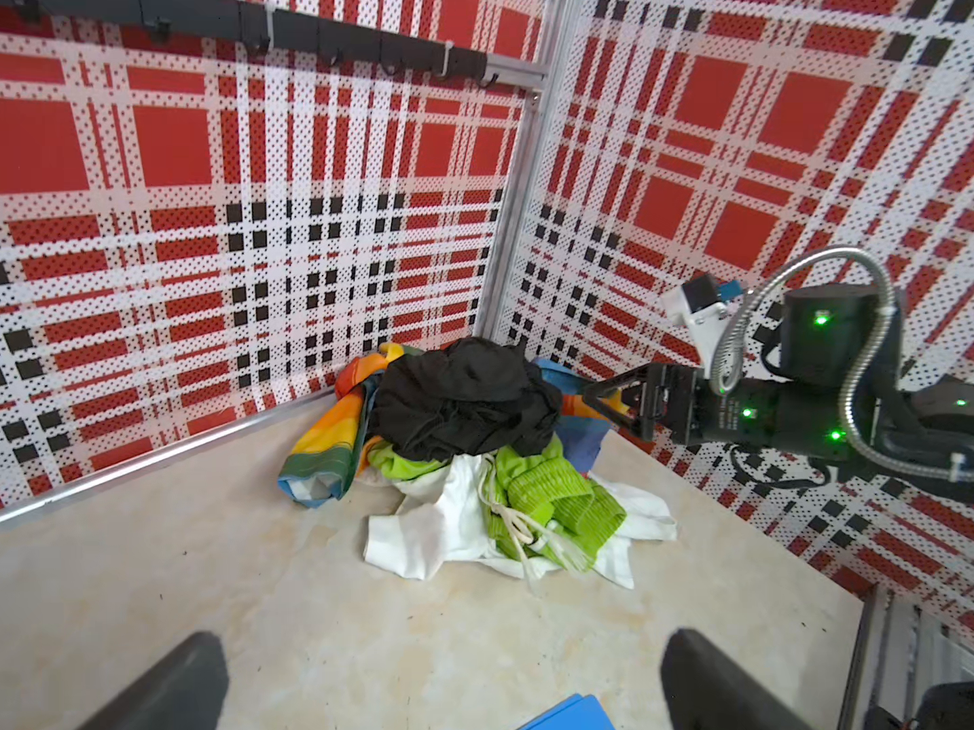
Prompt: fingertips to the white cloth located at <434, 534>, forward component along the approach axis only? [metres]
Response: Approx. 0.323 m

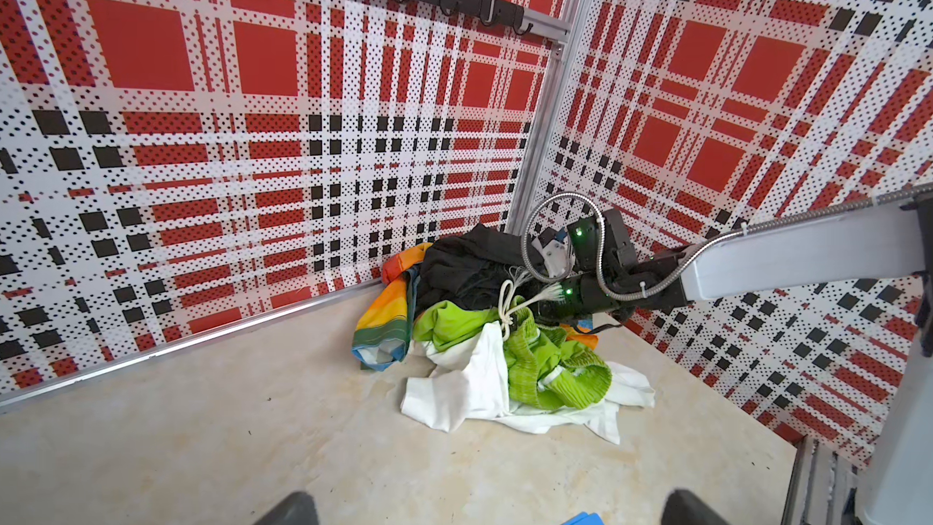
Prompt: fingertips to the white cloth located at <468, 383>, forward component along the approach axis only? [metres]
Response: Approx. 0.338 m

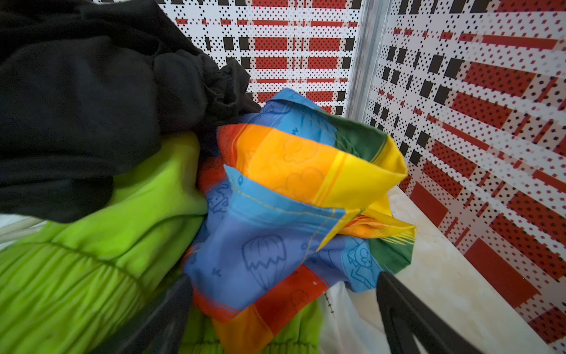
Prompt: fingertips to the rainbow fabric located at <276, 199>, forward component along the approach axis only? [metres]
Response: Approx. 0.008 m

